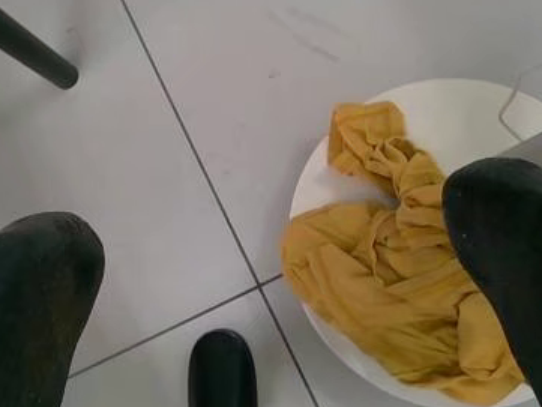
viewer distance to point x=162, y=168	25.8 in
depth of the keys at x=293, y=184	not in the image
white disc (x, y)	x=491, y=113
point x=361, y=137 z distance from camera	22.8 in
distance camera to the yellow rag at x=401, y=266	20.6 in
